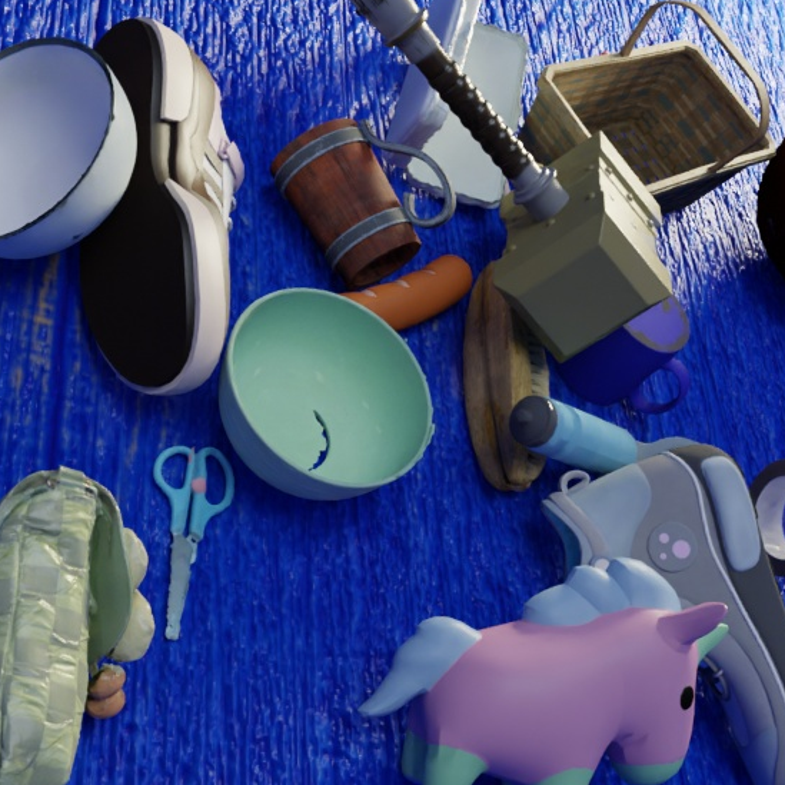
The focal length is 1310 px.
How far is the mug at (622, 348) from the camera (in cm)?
107.1
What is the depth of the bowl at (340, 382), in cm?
88.1
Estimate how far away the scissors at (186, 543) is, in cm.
81.9
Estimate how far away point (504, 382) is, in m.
0.983
